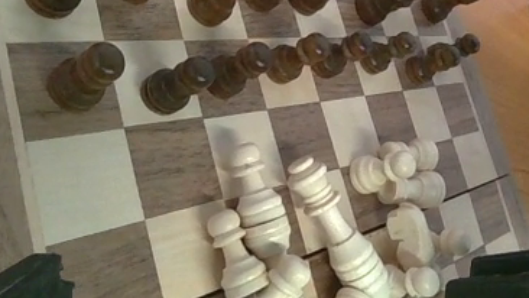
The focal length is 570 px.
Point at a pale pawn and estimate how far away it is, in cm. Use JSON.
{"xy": [243, 279], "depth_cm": 17.8}
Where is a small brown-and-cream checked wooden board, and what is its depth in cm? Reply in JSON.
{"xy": [114, 188], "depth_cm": 17.3}
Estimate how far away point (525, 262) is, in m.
0.225
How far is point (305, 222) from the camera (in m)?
0.219
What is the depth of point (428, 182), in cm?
25.6
